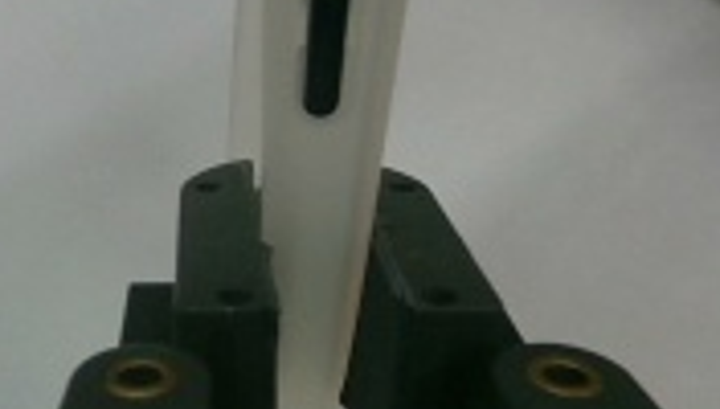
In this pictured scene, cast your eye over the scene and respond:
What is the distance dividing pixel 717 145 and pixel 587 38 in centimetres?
5.0

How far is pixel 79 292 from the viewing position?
203 mm

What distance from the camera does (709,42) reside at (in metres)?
0.299

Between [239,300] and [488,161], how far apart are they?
180 millimetres

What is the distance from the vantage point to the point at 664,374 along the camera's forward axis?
224 mm

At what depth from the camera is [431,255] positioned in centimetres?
9.0

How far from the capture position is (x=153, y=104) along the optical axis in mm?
242

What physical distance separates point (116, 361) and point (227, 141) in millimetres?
170

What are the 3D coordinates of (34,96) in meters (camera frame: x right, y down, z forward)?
(-0.090, -0.030, 0.235)

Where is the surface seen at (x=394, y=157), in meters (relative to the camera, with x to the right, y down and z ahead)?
(0.009, -0.013, 0.247)

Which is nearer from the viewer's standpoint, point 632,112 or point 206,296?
point 206,296

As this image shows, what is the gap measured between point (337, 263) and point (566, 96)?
0.201 m

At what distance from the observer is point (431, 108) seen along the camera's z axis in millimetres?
261

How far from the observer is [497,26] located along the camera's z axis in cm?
28.7

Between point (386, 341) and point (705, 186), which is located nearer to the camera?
point (386, 341)

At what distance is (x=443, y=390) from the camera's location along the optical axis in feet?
0.268

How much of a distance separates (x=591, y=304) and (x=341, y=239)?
15.9cm

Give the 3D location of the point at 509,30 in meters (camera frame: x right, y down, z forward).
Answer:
(0.045, -0.055, 0.287)

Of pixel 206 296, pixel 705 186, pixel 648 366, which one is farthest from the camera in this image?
pixel 705 186

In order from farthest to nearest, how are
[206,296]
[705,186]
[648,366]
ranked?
1. [705,186]
2. [648,366]
3. [206,296]

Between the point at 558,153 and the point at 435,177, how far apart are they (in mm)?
38

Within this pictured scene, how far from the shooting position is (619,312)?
9.14 inches
